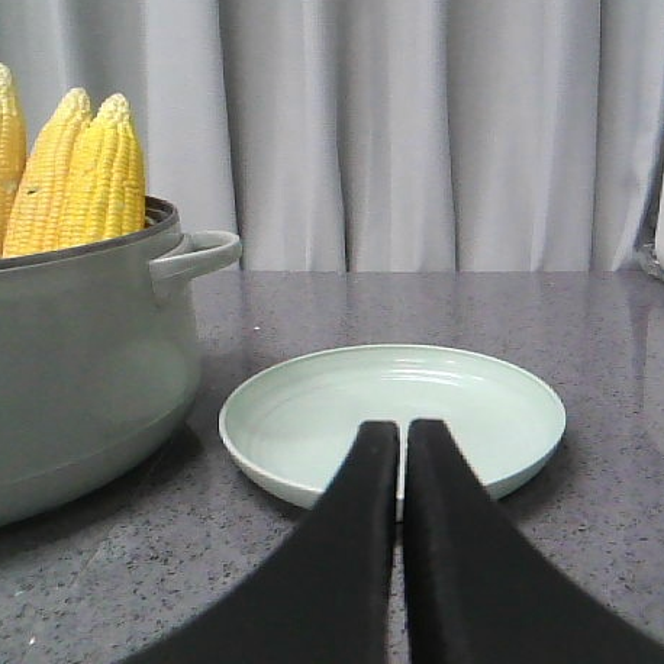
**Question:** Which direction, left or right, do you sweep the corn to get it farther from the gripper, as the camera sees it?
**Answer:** Left

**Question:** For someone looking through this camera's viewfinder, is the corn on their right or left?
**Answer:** Left

